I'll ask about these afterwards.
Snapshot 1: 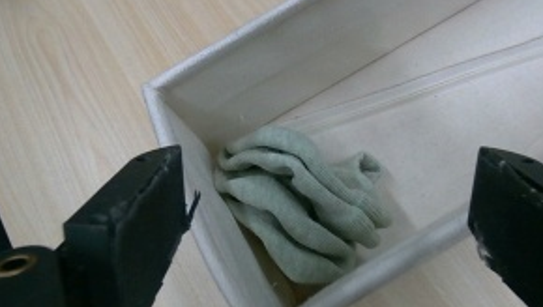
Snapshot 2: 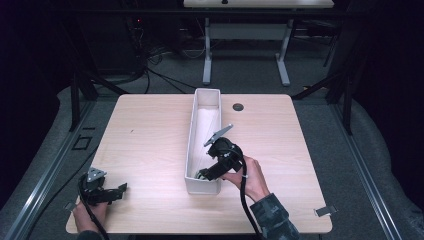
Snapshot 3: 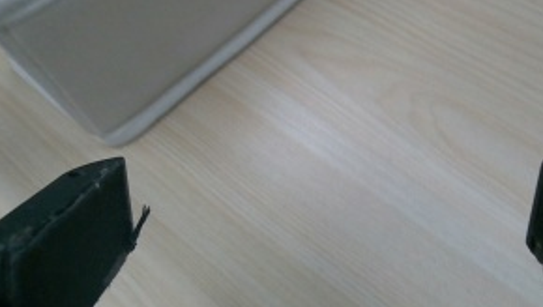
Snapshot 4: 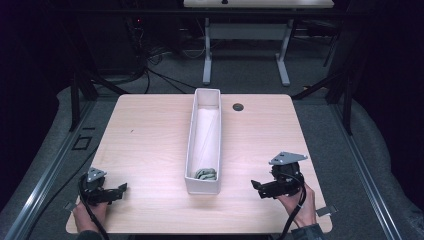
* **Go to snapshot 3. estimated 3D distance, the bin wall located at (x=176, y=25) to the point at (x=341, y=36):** 110 millimeters.
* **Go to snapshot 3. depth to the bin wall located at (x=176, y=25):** 210 millimeters.
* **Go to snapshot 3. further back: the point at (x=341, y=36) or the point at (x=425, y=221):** The point at (x=341, y=36).
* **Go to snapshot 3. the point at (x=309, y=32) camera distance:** 268 millimeters.
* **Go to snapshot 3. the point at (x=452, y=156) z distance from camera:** 223 millimeters.
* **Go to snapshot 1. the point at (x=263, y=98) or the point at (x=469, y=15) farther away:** The point at (x=469, y=15).
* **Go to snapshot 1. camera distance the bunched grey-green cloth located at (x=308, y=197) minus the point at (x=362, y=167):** -32 millimeters.
